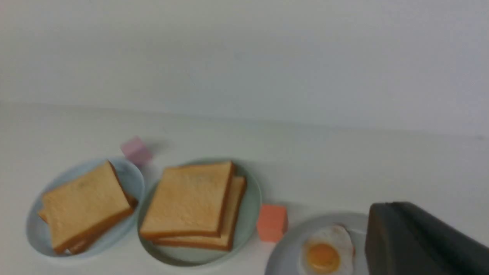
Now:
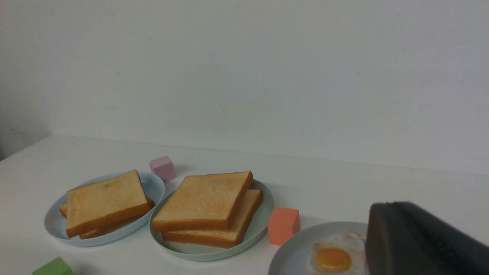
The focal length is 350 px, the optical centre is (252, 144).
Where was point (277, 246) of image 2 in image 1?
[268, 245]
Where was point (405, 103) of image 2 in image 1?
[391, 74]
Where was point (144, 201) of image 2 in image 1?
[126, 204]
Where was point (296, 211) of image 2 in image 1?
[284, 208]
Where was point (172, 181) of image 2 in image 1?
[149, 164]
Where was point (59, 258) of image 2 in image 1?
out of view
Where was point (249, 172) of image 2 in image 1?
[231, 163]
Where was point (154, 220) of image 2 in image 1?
[141, 230]
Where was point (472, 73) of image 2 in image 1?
[465, 45]
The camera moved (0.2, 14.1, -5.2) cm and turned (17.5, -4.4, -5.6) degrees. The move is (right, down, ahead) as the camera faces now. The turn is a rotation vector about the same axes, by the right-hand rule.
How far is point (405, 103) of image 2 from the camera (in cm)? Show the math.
Match in image 1: (391, 74)
Lens distortion: small
Corrected for the turn = (391, 74) rotated by (-17.5, 4.4, 5.6) degrees = (423, 197)
Shift in y = 197 - 103 = 94 px
Pixels from centre = 197 - 144 = 53 px
Depth = (focal length × move down - pixels from centre × move ahead) / shift = (350 × 14.1 - 53 × (-5.2)) / 94 = (4935 - (-275.6)) / 94 = 5210.6 / 94 = 55.4 cm
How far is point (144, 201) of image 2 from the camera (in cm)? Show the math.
Match in image 1: (126, 204)
Lens distortion: small
Corrected for the turn = (126, 204) rotated by (-17.5, 4.4, 5.6) degrees = (134, 308)
Shift in y = 308 - 201 = 107 px
Pixels from centre = 308 - 144 = 164 px
Depth = (focal length × move down - pixels from centre × move ahead) / shift = (350 × 14.1 - 164 × (-5.2)) / 107 = (4935 - (-852.8)) / 107 = 5787.8 / 107 = 54.1 cm
